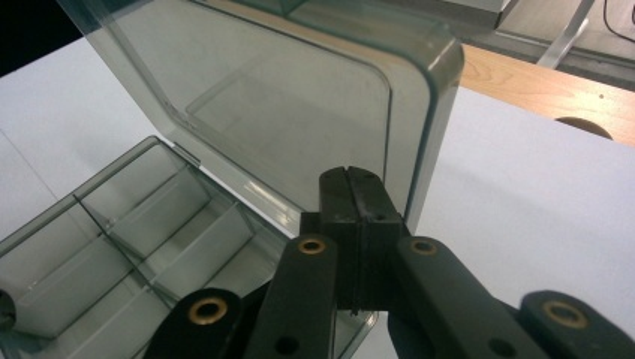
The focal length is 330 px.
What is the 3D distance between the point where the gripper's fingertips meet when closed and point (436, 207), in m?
0.137

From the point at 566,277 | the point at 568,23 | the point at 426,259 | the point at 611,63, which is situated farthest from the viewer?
the point at 568,23

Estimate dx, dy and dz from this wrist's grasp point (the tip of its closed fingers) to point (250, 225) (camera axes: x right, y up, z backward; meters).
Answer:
(-0.052, -0.024, -0.100)

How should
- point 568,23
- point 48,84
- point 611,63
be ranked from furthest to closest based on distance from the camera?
1. point 568,23
2. point 611,63
3. point 48,84

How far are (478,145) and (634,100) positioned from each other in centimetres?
16.9

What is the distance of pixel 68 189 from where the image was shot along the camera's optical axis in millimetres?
269

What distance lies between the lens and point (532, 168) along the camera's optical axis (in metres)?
0.238

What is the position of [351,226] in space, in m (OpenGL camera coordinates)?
(0.008, -0.011, -0.077)

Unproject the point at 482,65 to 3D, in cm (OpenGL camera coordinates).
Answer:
(17.4, 12.0, -34.0)

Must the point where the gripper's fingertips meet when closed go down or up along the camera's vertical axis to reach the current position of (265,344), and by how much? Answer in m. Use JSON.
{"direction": "down", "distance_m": 0.017}

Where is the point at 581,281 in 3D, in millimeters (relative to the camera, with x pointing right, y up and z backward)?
(154, -60, -188)

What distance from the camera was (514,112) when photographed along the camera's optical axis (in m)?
0.271

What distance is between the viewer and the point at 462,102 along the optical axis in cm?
28.5

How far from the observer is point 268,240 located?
0.220 meters

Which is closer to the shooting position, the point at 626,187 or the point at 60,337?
the point at 60,337

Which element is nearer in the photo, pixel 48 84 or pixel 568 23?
pixel 48 84

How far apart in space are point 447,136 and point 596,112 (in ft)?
0.483

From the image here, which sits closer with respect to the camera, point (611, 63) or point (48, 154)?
point (48, 154)

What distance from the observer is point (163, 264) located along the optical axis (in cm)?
21.9

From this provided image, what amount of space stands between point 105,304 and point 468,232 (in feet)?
0.781

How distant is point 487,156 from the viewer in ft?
0.814

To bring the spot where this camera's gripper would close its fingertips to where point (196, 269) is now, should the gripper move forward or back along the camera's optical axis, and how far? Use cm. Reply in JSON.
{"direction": "forward", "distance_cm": 7.9}

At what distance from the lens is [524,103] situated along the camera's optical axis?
302 mm

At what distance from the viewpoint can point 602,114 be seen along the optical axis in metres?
0.286

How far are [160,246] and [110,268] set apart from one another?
0.033 metres

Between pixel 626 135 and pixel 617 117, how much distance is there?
22 millimetres

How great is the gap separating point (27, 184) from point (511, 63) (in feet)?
1.549
